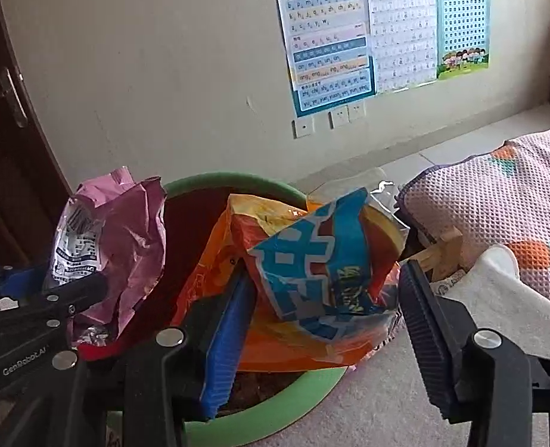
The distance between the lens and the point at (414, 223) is 2.8 feet.
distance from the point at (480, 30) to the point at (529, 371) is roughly 6.6 feet
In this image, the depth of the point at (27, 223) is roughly 3.8 feet.
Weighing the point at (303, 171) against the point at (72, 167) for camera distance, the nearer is the point at (72, 167).
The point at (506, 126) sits 6.0 feet from the camera.
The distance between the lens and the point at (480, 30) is 4.9 feet.
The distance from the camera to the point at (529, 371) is 0.2 feet.
